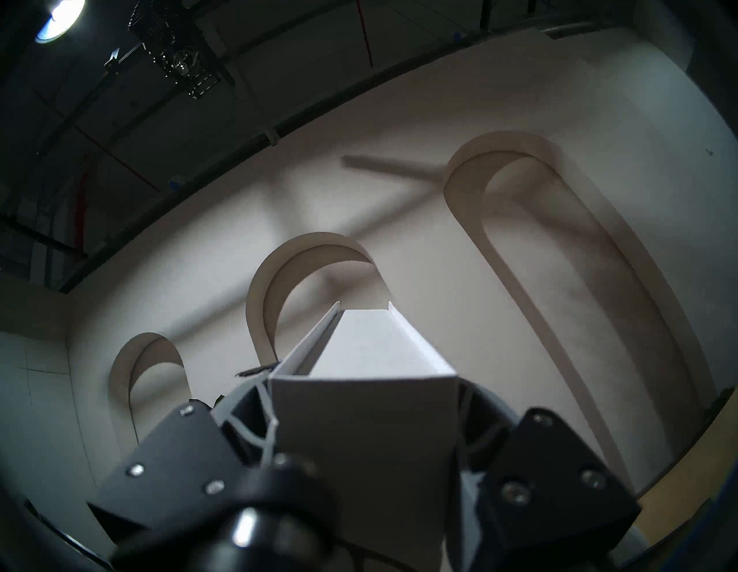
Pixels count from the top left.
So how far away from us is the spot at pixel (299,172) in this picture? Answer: roughly 1.78 m
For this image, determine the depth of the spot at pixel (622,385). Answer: roughly 1.22 m
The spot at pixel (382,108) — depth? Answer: roughly 1.79 m
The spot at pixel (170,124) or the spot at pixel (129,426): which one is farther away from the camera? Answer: the spot at pixel (170,124)
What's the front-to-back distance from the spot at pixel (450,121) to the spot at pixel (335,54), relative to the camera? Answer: roughly 1.50 m
